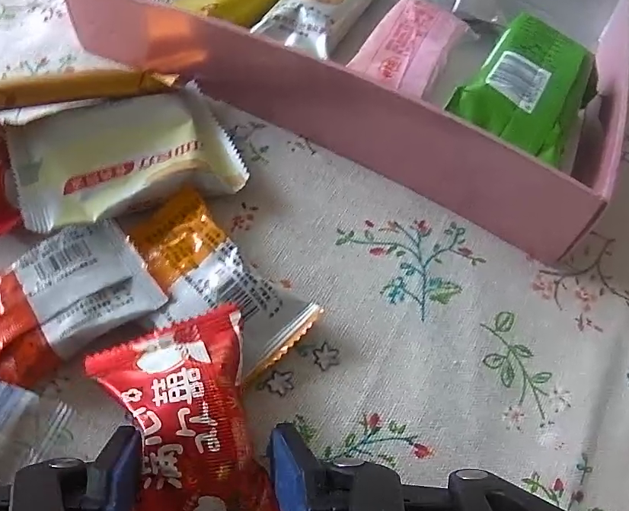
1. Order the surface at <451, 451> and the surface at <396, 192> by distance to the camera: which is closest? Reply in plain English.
For the surface at <451, 451> versus the surface at <396, 192>, closer to the camera is the surface at <451, 451>.
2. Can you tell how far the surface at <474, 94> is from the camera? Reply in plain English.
The surface at <474, 94> is at a depth of 0.200 m.
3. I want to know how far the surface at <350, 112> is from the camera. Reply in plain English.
The surface at <350, 112> sits 0.207 m from the camera.
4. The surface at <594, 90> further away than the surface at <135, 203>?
Yes
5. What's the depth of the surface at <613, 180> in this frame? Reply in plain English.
The surface at <613, 180> sits 0.183 m from the camera.
